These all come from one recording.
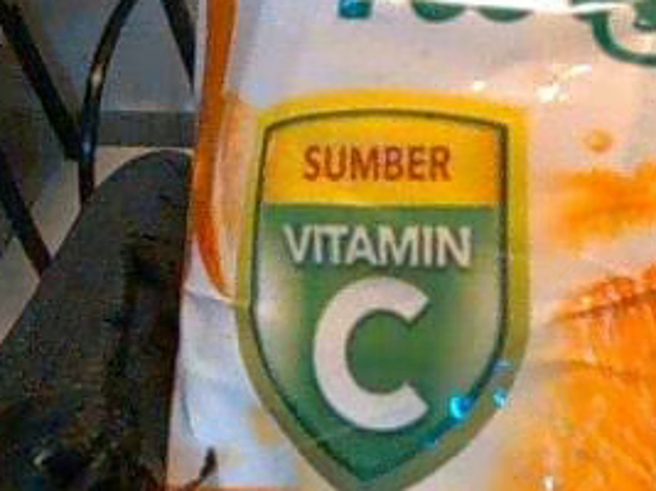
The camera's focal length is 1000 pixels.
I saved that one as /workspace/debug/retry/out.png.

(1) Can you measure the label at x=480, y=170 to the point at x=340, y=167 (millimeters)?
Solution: 8 millimeters
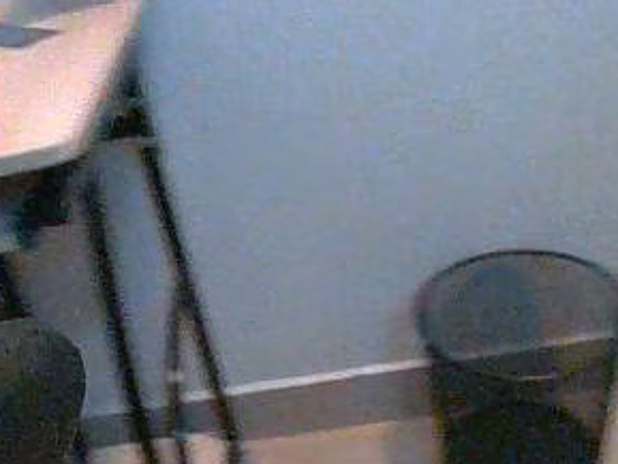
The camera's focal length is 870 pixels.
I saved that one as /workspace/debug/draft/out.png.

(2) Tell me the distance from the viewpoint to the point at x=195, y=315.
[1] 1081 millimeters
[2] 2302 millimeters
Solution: 1
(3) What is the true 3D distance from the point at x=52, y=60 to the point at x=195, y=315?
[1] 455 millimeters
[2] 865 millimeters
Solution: 1
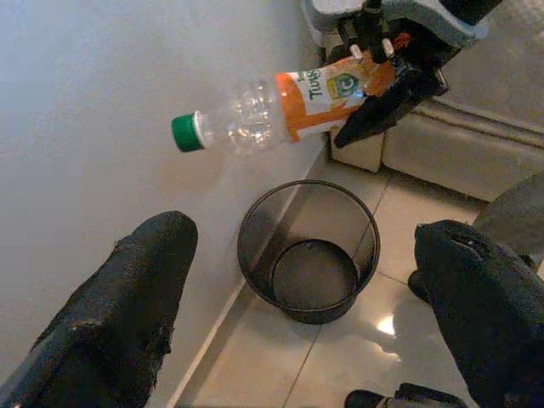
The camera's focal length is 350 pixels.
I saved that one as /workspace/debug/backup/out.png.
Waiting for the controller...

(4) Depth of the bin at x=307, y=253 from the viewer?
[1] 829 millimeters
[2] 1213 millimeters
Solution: 1
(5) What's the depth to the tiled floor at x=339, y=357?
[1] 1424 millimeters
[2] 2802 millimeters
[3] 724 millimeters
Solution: 3
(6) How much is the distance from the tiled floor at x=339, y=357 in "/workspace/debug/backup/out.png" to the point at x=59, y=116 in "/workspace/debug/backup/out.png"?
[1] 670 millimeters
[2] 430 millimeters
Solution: 1
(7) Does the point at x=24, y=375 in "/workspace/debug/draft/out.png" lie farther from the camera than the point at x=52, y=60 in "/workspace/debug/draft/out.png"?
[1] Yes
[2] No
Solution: 2
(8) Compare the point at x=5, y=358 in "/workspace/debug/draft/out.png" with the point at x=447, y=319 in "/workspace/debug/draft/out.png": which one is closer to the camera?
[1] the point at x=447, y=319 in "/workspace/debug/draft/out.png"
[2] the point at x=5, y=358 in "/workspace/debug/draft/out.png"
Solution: 2
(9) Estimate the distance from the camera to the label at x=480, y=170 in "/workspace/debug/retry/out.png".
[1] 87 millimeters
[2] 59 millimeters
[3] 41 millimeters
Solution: 2
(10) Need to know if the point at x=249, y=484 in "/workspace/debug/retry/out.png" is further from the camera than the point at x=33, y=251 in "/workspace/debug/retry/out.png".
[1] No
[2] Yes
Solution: 1
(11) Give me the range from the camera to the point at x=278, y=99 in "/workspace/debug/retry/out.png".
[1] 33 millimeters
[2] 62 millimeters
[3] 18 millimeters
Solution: 2
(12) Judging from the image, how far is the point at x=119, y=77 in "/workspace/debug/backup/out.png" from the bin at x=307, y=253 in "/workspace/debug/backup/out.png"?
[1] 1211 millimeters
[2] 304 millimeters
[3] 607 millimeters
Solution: 3
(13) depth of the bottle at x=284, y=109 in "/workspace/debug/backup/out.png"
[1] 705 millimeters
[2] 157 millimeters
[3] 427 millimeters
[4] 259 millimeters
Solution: 4
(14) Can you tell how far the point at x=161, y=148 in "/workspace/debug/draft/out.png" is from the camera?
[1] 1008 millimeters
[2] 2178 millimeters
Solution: 1
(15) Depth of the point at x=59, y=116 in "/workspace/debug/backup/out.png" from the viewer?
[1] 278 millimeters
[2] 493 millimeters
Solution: 1
